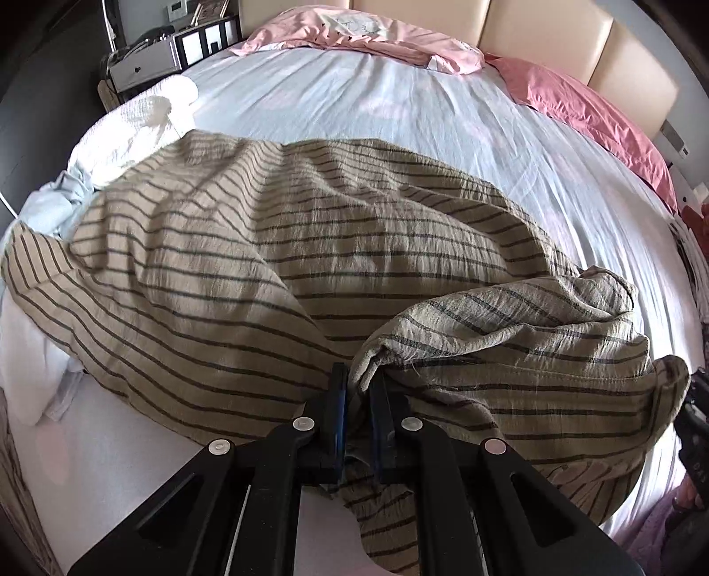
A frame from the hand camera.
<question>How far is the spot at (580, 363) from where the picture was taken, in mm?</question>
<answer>About 107mm from the camera.</answer>
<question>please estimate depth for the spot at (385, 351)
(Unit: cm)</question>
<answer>About 10.6cm from the camera.</answer>
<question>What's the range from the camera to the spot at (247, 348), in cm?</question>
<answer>I'd estimate 12.9cm.</answer>
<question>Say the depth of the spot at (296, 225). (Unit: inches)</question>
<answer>Looks like 6.3in.</answer>
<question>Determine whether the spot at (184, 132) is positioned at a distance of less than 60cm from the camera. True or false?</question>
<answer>true</answer>
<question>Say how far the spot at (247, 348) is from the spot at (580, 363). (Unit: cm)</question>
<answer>I'd say 17.6cm.</answer>
